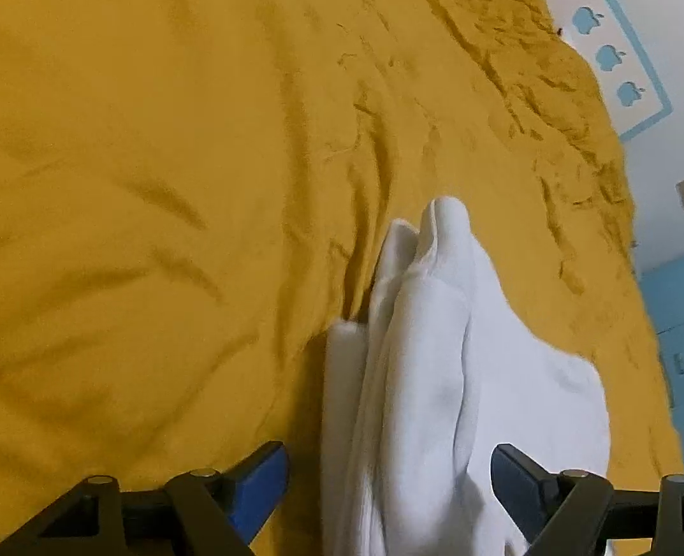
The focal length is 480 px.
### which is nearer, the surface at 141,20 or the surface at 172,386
the surface at 172,386

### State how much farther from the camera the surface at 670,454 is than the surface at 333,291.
42.1 centimetres

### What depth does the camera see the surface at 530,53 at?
105.3 centimetres

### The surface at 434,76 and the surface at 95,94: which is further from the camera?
the surface at 434,76

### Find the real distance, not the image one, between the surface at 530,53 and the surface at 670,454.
98.4 centimetres

